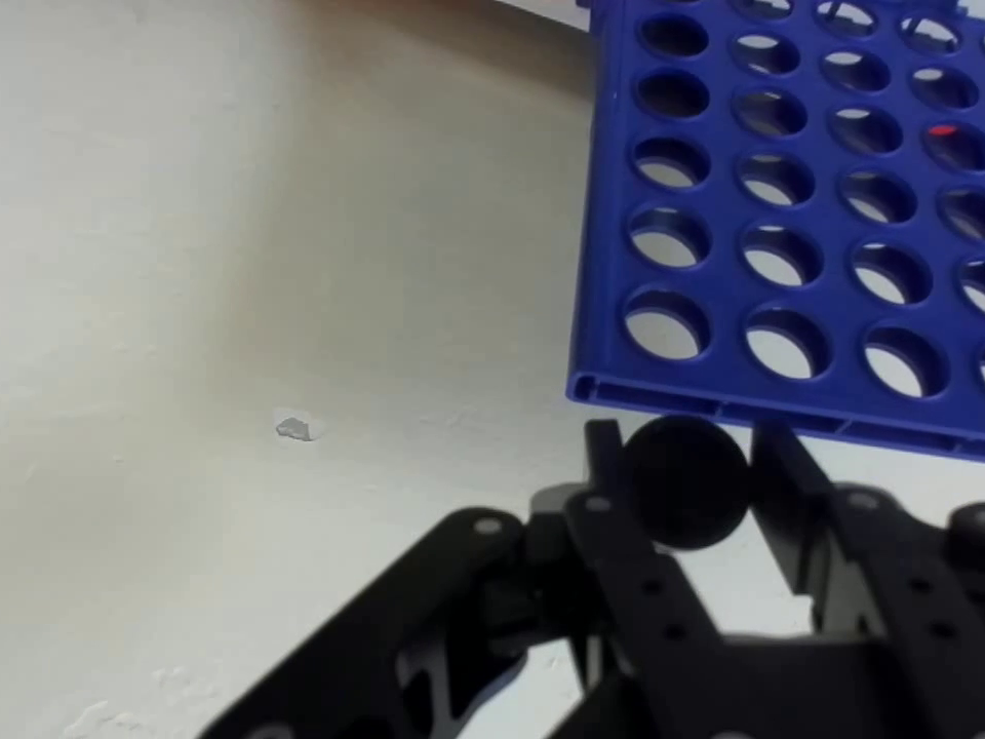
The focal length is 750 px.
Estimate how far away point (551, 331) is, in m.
0.350
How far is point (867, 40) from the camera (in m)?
0.278
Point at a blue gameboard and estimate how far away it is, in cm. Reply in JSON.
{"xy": [932, 239], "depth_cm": 23.1}
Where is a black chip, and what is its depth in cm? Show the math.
Pixel: (684, 496)
Edge pixels: (686, 416), (686, 550)
Span in pixels = 550 - 416 = 134 px
True span ≈ 3.0 cm
Depth = focal length * true span / span in pixels = 750 * 3.0 / 134 = 16.8 cm
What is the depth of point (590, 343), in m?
0.195
